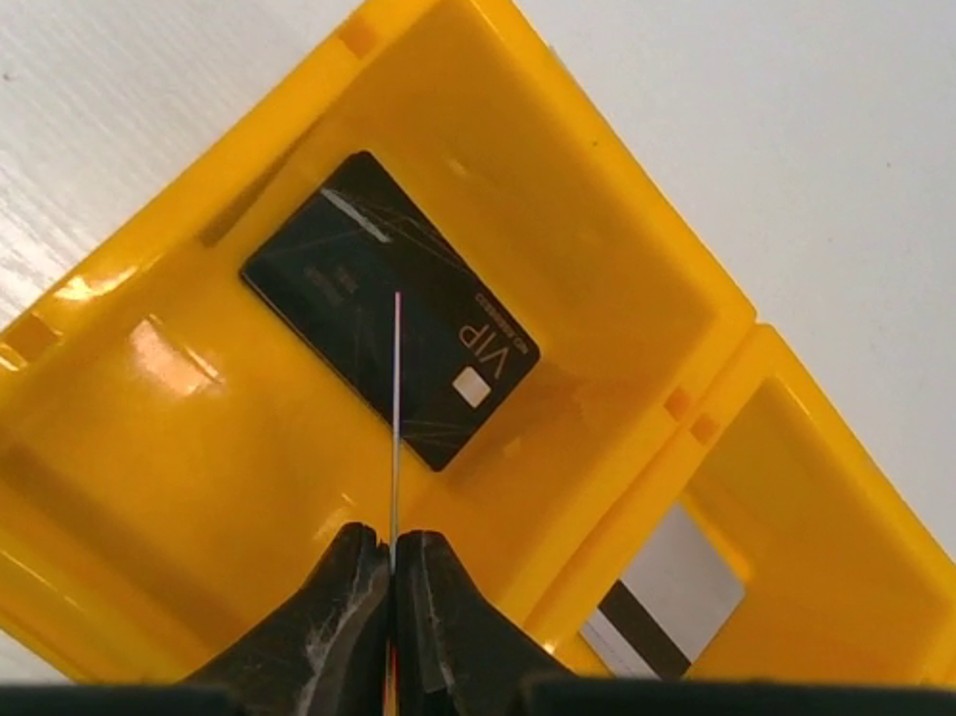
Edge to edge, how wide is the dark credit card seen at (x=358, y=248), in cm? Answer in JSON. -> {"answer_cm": 5.3}
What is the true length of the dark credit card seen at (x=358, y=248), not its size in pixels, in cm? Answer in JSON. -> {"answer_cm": 8.6}
